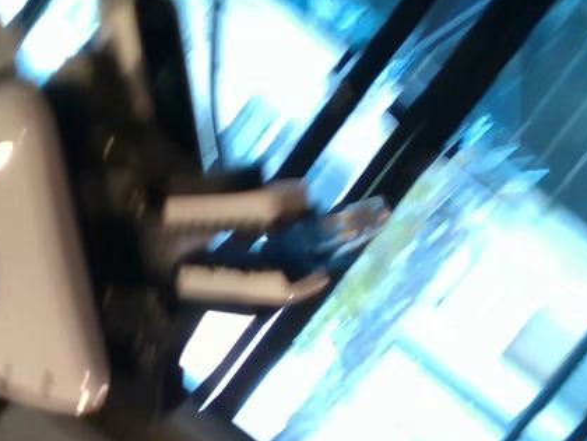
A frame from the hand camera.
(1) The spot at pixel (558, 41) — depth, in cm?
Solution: 303.8cm.
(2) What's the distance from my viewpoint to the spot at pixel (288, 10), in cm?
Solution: 286.4cm.
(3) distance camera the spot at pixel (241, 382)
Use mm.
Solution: 2257mm.
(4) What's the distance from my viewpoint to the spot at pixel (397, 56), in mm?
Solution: 2739mm.
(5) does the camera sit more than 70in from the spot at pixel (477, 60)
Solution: Yes.
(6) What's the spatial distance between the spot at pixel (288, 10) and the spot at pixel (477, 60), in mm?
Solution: 637mm.
